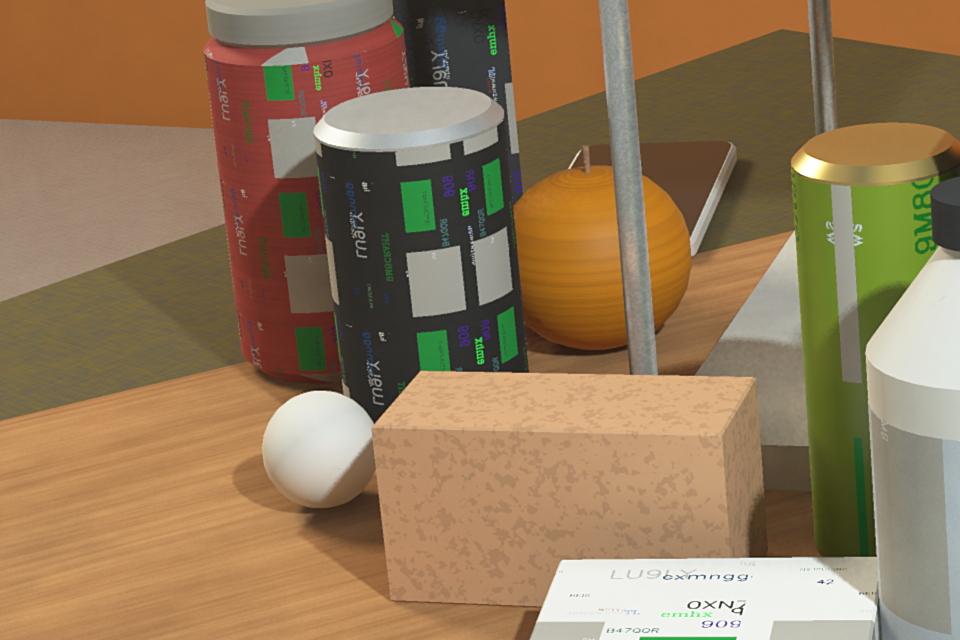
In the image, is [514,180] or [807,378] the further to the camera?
[514,180]

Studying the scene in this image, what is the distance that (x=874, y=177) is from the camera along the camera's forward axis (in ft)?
2.985

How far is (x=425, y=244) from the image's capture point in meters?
1.047

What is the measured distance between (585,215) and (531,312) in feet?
0.143

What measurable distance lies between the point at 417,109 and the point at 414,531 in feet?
0.559

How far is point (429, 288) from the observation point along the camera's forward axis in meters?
1.052

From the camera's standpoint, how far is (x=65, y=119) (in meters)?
4.697

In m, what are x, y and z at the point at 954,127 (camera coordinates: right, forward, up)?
(0.217, 1.415, 0.088)

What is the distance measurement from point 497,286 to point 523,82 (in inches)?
128.72

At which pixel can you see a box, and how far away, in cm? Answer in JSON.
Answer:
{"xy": [562, 478], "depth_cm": 94.3}

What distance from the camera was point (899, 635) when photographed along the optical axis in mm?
866

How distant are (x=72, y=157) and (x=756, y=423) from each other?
142.22 inches

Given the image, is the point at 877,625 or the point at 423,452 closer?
the point at 877,625

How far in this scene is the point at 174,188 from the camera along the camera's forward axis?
430.3cm

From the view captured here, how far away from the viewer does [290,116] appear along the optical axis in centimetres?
113.1

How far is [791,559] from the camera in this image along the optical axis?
35.87 inches

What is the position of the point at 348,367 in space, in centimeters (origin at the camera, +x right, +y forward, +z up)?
(-4.6, 108.0, -1.7)

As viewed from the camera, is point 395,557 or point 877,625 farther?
point 395,557

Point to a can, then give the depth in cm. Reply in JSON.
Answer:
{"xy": [419, 239], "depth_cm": 104.6}
